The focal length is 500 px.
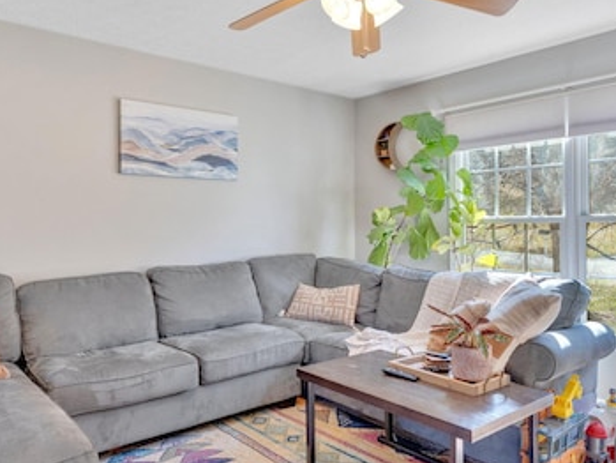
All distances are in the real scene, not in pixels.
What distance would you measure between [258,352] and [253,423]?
1.33 ft

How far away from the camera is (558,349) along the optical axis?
2.31m

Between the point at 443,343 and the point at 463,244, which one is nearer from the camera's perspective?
the point at 443,343

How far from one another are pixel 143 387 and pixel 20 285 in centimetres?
109

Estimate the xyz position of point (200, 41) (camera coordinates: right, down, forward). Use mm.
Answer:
(-705, -1225, 3130)

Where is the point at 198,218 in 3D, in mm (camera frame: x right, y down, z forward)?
(-836, -101, 3665)

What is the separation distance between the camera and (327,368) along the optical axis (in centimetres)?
230

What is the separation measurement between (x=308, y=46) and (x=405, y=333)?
197 centimetres

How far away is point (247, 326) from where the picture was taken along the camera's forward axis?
3.32m

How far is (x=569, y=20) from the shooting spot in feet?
9.93

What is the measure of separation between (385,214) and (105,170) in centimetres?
213

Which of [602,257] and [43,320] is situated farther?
[602,257]

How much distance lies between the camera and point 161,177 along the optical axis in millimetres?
3443

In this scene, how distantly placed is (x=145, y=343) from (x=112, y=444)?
644 millimetres

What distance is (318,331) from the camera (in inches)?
130

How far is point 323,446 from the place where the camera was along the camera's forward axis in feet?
8.55

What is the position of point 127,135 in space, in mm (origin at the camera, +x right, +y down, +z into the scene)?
(-1226, -651, 3240)

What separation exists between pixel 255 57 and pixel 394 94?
1.50m

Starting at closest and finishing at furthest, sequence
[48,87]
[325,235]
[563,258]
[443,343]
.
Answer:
[443,343]
[48,87]
[563,258]
[325,235]

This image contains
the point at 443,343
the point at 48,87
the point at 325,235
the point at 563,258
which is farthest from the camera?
the point at 325,235

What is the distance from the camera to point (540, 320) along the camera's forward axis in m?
2.25

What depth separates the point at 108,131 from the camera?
3.18 metres

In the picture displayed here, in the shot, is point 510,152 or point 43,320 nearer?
point 43,320
